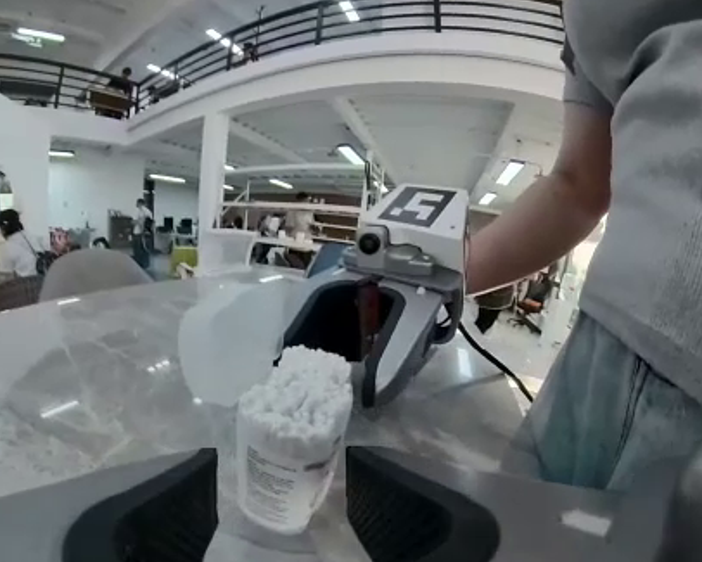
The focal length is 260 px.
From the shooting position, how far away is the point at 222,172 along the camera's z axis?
3159 millimetres

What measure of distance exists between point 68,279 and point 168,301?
41.6 centimetres

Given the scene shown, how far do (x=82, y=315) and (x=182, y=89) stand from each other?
5214 mm

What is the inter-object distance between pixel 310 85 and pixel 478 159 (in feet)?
10.373

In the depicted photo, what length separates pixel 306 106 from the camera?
3.403 m

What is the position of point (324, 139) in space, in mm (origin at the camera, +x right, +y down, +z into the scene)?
(-388, -2588, 4573)

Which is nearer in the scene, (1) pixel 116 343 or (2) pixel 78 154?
(1) pixel 116 343

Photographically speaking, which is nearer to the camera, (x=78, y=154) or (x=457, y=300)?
(x=457, y=300)

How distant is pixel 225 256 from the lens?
1.893 meters

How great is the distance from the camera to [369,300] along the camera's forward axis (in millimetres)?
222

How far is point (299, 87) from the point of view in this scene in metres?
2.557

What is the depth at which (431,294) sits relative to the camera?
20.0cm

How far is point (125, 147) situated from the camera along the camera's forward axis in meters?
3.658

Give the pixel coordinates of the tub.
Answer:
(277,466)

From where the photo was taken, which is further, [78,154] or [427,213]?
[78,154]

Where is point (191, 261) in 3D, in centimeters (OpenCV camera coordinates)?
(-274.2, -40.8, 399.5)

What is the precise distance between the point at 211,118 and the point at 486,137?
3.738 meters

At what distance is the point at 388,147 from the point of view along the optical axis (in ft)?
15.396
